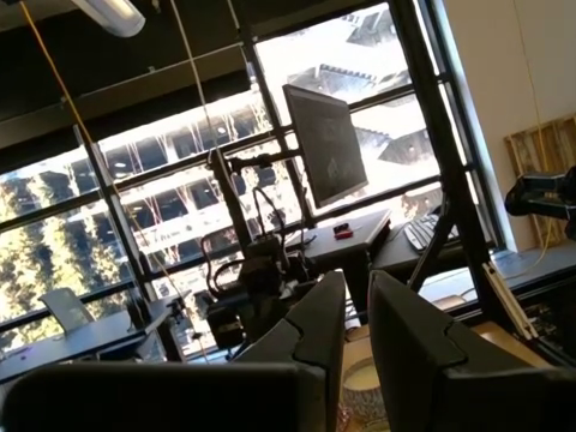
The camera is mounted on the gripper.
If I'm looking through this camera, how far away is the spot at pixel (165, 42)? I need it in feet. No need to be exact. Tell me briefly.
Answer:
Around 10 feet.
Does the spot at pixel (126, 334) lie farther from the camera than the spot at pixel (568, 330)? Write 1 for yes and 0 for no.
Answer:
1
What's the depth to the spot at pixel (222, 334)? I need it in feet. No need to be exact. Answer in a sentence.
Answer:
It's about 2 feet away.
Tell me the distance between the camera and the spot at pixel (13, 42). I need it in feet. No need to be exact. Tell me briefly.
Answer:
About 10 feet.
